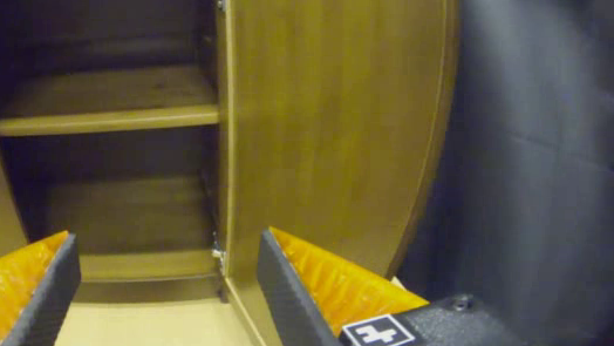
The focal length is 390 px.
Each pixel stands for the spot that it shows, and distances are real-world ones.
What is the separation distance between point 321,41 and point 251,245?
25.8cm

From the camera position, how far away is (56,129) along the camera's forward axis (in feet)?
1.086

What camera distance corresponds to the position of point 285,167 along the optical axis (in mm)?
277

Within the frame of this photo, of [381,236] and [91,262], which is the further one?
[91,262]

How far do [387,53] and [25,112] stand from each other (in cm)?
42.3

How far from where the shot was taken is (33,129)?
321 mm

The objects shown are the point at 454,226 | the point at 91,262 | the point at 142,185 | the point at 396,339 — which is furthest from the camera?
the point at 454,226

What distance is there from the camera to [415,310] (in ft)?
0.320

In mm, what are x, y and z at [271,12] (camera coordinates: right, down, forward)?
(-19, -124, 236)

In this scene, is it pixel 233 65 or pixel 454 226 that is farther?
pixel 454 226

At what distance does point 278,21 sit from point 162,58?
484 millimetres

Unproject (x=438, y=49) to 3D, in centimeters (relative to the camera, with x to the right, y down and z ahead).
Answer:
(5.2, -4.6, 12.8)

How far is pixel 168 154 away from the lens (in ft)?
2.443

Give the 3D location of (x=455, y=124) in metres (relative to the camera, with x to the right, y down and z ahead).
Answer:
(0.412, -0.118, 0.962)

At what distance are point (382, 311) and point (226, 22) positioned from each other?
0.300 meters

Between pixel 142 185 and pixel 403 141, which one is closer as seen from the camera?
pixel 403 141

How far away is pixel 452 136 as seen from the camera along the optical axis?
3.214ft

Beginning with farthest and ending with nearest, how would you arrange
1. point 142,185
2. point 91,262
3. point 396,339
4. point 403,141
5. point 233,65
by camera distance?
point 142,185
point 91,262
point 233,65
point 403,141
point 396,339

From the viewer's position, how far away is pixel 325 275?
12.7cm

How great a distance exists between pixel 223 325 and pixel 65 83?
1.665 ft

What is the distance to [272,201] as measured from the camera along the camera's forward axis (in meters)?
0.308

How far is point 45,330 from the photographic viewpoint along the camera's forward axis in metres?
0.087

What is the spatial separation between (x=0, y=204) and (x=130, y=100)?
0.241m
